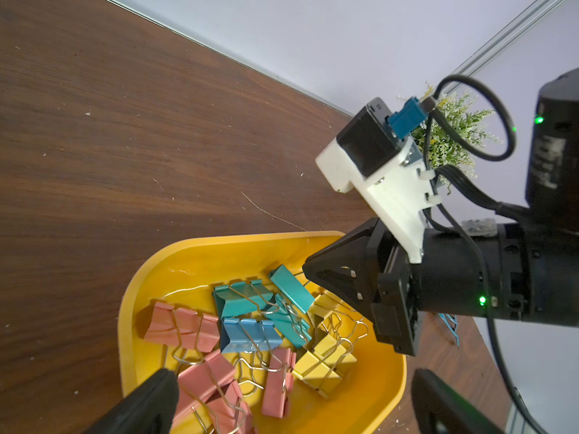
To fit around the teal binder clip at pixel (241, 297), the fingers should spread 1.2 in.
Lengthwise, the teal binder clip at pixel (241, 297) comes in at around 2.1 in.
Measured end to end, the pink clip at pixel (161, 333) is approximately 2.0 in.
